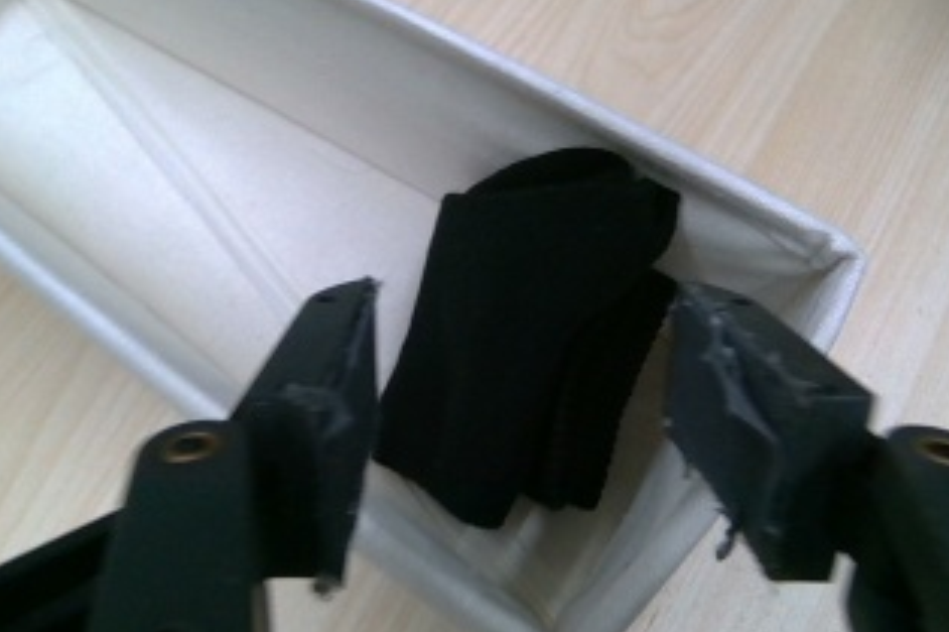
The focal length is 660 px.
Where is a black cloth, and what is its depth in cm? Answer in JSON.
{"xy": [542, 306], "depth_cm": 16.8}
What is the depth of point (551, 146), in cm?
17.1
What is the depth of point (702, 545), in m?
0.204
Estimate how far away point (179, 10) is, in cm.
25.3
